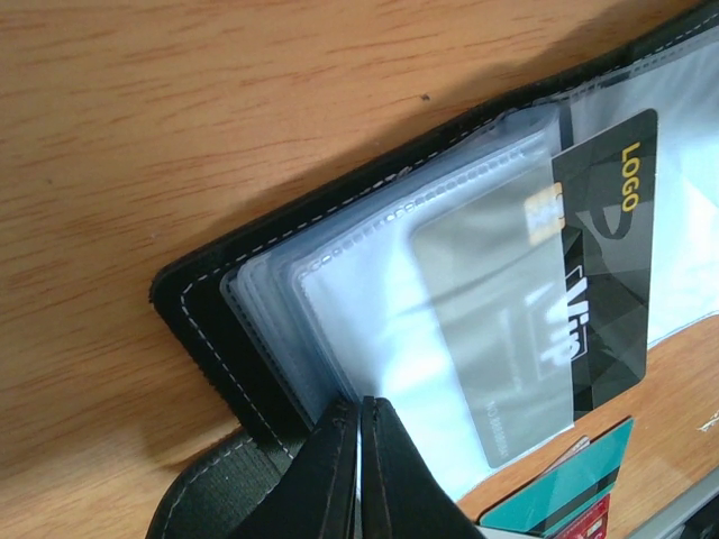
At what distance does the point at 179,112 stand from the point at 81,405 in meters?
0.052

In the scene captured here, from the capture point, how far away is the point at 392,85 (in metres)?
0.076

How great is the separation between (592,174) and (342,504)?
73mm

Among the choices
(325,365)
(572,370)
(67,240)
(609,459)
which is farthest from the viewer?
(609,459)

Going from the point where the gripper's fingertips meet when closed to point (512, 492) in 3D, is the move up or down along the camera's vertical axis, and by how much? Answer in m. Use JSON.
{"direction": "down", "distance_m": 0.054}

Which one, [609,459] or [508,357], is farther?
[609,459]

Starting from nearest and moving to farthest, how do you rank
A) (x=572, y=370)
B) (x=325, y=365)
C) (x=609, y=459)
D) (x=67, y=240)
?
(x=67, y=240), (x=325, y=365), (x=572, y=370), (x=609, y=459)

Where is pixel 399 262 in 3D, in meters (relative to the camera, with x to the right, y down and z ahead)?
(0.008, -0.001, 0.078)

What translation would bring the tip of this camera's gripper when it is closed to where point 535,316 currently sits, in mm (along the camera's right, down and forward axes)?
(39, -23, 2)

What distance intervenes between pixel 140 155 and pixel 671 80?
0.102 metres

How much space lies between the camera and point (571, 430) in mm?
169

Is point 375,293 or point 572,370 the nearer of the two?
point 375,293

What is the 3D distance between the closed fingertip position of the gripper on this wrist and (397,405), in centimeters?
0.9

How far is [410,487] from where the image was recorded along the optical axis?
5.9 cm

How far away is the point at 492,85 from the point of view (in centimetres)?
8.5

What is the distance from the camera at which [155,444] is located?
3.35 inches

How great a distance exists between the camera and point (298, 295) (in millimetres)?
73

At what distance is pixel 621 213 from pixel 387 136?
5.3 centimetres

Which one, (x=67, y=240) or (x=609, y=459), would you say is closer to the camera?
(x=67, y=240)

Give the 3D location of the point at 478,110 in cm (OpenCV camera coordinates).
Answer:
(2.4, -3.0, 8.5)

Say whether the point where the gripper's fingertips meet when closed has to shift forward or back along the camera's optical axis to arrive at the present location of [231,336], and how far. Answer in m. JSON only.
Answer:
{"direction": "back", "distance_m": 0.017}

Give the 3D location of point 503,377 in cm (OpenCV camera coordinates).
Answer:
(3.5, 2.7, 10.4)

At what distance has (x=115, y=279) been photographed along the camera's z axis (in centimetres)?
6.8

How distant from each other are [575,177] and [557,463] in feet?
0.455

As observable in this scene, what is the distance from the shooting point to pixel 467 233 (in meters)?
0.080

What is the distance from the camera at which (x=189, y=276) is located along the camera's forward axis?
0.071 m

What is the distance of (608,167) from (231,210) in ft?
0.231
